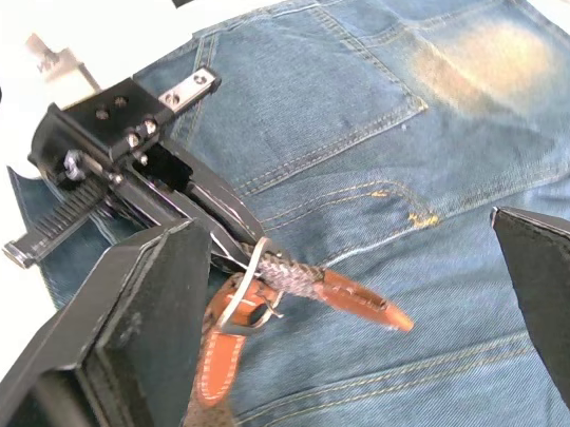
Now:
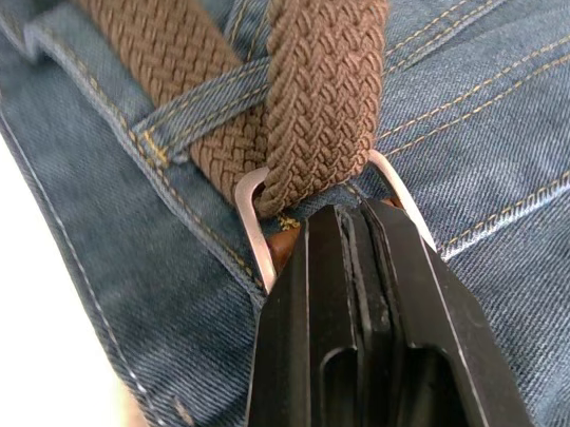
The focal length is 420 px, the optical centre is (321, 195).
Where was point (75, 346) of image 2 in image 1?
[38, 321]
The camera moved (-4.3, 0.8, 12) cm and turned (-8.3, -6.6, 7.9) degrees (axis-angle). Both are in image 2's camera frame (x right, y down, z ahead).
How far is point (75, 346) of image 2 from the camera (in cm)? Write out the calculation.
Match in image 1: (38, 321)
Lens distortion: small
With the camera's turn undone = (38, 321) rotated by (8.3, 6.6, -7.9) degrees = (126, 282)
Disparity in y = 282 - 346 = -64 px
Pixels from centre = 282 - 195 = 87 px
Depth = (focal length · move down - pixels from centre · move ahead) / disparity = (420 · 0.8 - 87 · 12) / (-64) = (336 - 1044) / (-64) = -708 / (-64) = 11.1 cm
